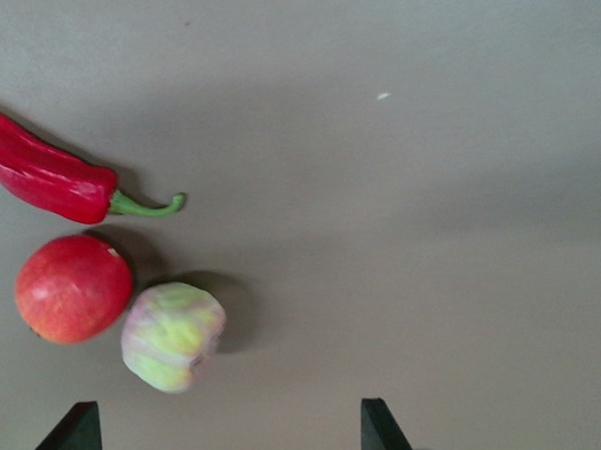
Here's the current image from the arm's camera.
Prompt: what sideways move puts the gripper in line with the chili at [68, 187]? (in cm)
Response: Measured left/right from the fingertips, the chili at [68, 187] sits 11.5 cm left.

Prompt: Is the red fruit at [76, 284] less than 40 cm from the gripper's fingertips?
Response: Yes.

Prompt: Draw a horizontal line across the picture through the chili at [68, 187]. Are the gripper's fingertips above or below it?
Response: In the picture, the gripper's fingertips are below the chili at [68, 187].

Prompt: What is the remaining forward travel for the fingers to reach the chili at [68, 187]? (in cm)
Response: The forward distance from the fingertips along the approach axis to the chili at [68, 187] is 14.1 cm.

